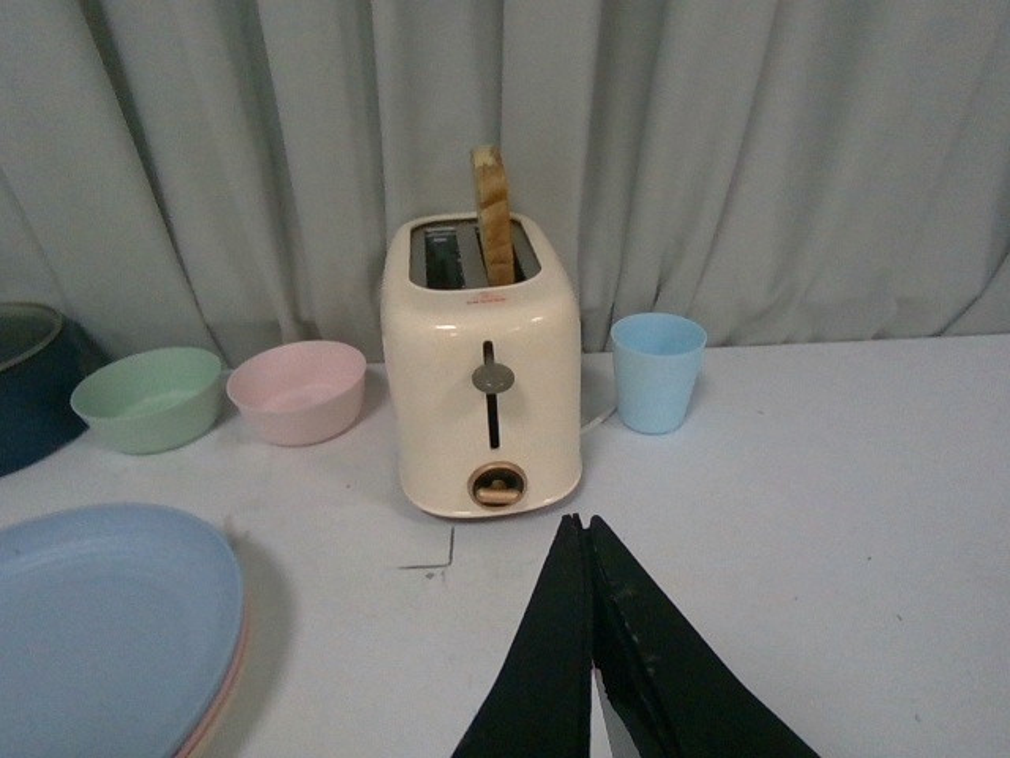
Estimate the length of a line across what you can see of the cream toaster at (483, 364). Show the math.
Real size ≈ 12.6 cm
Endpoints: (387, 372), (580, 356)
Apparent size = √((580 - 387)² + (372 - 356)²) = 194 px
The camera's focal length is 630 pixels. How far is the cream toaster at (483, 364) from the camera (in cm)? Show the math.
Distance = focal length · real size / apparent size = 630 · 12.6 / 194 = 40.9 cm
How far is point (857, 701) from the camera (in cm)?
33.2
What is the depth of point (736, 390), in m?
0.59
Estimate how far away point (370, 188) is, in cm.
52.8
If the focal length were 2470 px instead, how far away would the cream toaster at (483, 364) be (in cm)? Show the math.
Distance = focal length · real size / apparent size = 2470 · 12.6 / 194 = 160.4 cm
